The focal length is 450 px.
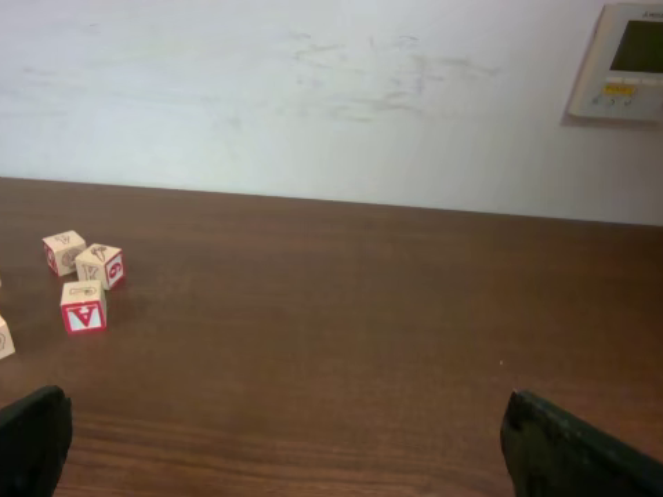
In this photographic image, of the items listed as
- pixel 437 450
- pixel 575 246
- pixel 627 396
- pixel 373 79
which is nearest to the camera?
pixel 437 450

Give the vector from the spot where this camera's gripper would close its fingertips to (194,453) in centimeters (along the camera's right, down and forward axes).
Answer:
(-7.5, 9.2, 17.3)

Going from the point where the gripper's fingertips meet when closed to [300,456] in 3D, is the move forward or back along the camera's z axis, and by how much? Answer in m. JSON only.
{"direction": "forward", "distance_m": 0.183}

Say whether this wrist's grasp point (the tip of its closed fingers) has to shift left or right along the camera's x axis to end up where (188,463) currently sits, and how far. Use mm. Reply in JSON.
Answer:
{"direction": "left", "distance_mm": 76}

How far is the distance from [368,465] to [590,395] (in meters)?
0.195

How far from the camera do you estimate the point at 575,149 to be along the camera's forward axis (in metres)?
0.618

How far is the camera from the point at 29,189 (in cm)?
56.3

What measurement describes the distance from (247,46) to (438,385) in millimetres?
432

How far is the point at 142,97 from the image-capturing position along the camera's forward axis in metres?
0.553

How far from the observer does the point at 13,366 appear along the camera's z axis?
0.303 m

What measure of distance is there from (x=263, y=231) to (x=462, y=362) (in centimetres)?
27.1

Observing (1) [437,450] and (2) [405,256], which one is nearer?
(1) [437,450]

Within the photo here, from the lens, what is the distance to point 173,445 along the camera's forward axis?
27.0 cm

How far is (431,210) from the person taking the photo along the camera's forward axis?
25.39 inches

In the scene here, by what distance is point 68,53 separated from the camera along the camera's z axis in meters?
0.522

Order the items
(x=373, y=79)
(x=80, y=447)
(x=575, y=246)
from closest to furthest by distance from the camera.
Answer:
(x=80, y=447)
(x=373, y=79)
(x=575, y=246)

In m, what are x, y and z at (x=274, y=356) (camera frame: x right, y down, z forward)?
(-0.046, 0.086, 0.352)

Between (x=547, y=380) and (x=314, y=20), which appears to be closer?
(x=547, y=380)

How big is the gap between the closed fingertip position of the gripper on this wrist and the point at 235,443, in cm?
21.0

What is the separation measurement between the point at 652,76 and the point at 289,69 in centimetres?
43.0

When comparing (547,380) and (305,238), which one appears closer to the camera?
(547,380)

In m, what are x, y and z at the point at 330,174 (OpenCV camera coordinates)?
(-0.003, -0.101, 0.618)

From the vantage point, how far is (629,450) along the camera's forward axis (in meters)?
0.072

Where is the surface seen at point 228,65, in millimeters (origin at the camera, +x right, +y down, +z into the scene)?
(-128, -226, 540)

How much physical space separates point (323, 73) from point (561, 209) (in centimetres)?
38.4

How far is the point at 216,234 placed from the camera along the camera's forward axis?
1.700ft

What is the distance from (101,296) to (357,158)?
0.378 meters
